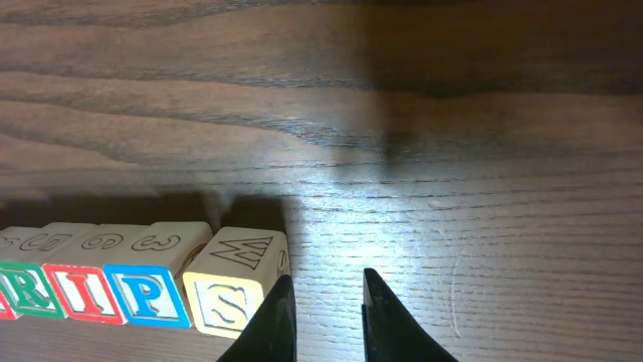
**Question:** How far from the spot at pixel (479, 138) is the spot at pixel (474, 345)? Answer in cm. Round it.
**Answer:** 9cm

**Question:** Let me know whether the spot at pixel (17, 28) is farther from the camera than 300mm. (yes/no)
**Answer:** No

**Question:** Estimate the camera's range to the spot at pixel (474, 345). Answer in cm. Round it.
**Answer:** 14cm

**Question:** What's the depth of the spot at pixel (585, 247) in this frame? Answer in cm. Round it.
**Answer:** 11cm

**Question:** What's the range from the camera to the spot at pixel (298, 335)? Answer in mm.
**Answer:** 158mm

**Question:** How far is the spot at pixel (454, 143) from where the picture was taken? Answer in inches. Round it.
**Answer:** 4in

